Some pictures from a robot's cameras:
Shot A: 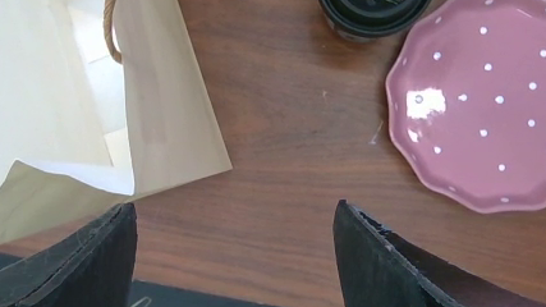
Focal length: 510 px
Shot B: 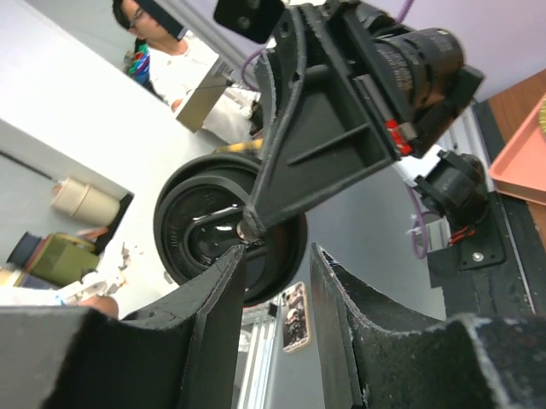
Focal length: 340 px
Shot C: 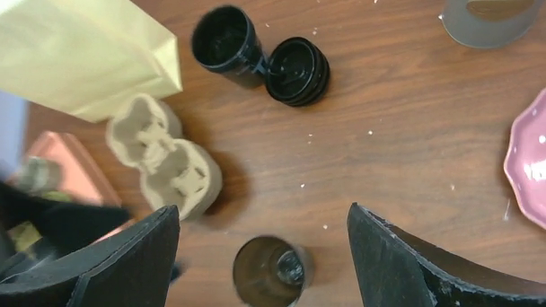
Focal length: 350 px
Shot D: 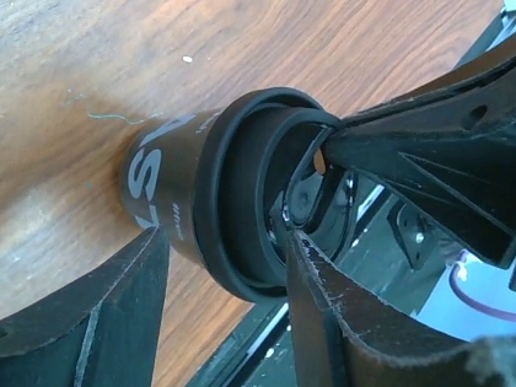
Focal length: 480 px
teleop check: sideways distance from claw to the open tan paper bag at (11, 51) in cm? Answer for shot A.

left by 15.5 cm

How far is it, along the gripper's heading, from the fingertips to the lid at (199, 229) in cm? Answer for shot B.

2.1 cm

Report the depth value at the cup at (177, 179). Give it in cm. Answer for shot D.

18.7 cm

